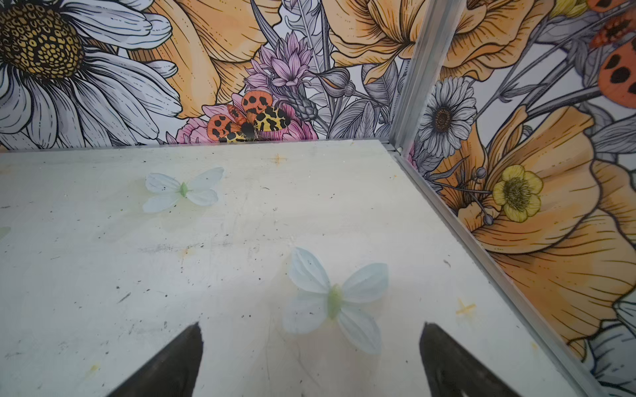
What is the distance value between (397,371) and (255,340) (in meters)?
0.114

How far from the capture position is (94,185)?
0.298m

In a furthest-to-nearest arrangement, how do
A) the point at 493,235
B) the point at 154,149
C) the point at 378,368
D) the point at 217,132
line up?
the point at 217,132 > the point at 154,149 > the point at 493,235 > the point at 378,368

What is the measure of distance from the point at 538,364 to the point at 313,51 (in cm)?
44.2

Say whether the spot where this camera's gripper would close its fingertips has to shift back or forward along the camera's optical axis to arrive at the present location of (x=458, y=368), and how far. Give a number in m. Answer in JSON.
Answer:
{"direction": "back", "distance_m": 0.026}

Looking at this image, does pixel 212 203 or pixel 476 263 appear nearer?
pixel 476 263

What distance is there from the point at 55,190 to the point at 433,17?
58.7 centimetres

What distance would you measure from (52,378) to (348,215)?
0.284 meters

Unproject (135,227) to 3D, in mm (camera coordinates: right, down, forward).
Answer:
(-199, 18, 252)

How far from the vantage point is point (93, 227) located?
249 mm

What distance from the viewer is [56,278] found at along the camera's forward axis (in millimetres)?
206

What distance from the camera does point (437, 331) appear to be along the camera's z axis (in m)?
0.082

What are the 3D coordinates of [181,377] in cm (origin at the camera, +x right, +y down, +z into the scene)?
(-4.5, 5.4, 7.7)

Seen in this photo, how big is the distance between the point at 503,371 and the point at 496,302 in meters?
0.060

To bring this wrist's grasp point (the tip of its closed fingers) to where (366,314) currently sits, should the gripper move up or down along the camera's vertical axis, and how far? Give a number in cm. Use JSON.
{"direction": "down", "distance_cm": 3.7}

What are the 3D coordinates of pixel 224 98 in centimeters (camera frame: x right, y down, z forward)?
(-15.1, -18.0, 38.3)

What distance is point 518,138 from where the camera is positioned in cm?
27.1

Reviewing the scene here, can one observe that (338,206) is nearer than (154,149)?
Yes

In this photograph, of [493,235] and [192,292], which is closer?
[192,292]

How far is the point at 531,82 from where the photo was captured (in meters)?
0.253

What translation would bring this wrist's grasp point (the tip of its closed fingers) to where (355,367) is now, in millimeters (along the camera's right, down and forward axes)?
(35, 63, 77)

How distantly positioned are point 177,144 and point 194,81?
0.116 m

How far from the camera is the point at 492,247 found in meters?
0.315

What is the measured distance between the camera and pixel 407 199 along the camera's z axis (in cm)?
31.7

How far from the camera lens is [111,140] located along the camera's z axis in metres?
0.390

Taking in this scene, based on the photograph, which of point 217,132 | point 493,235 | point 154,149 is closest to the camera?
point 493,235

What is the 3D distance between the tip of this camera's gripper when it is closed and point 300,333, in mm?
103
